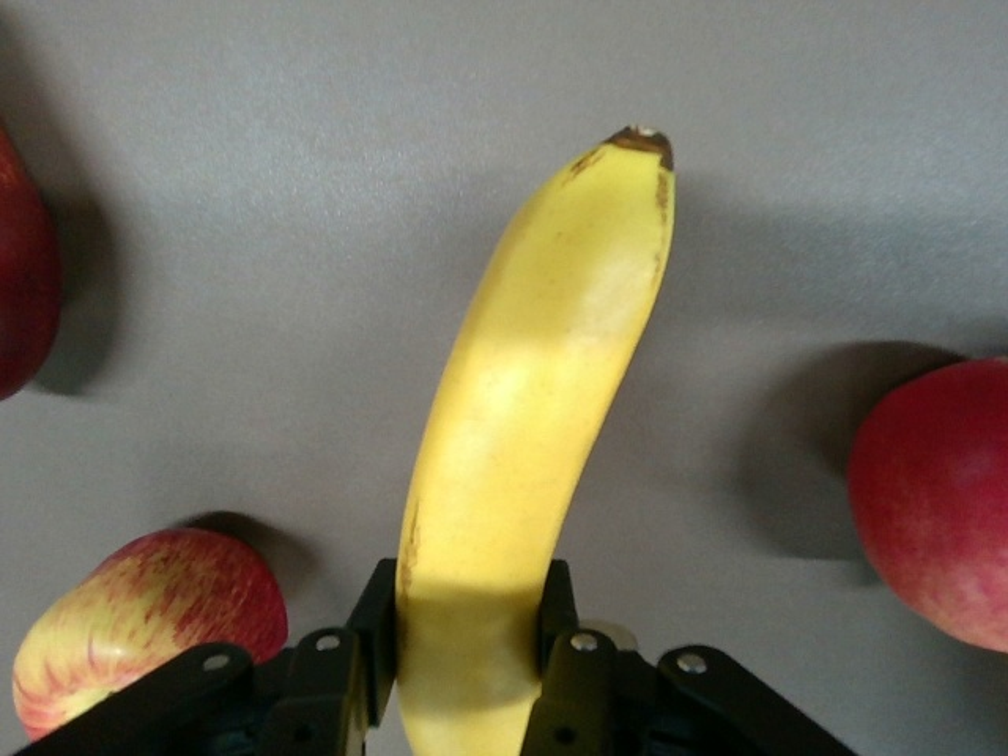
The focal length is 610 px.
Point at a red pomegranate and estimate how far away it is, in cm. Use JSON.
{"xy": [937, 495], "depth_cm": 14.8}
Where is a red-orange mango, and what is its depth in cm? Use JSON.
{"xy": [18, 270], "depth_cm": 17.0}
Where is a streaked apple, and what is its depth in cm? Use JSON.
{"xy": [148, 622], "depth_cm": 17.1}
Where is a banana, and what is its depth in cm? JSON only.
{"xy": [534, 378], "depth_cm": 12.3}
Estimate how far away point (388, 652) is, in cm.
13.6
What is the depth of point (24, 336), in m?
0.18
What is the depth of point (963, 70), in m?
0.17
